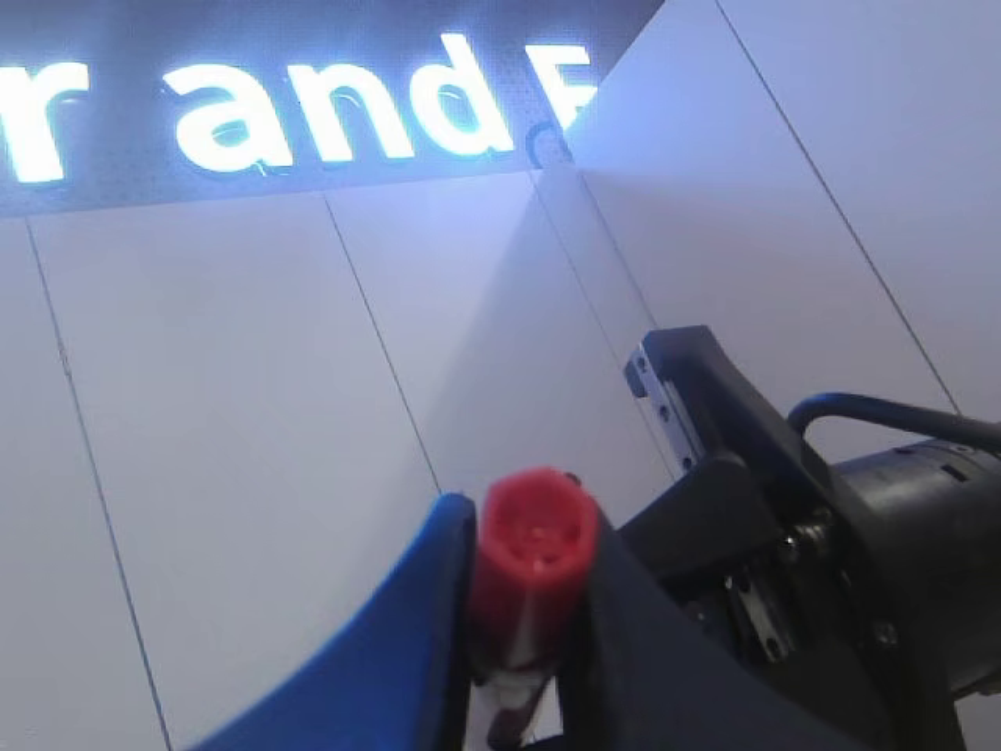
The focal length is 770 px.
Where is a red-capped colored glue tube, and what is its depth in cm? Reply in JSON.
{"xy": [537, 548], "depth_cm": 7.6}
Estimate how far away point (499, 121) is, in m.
2.210
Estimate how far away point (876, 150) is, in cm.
105.7
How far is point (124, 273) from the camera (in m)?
1.011
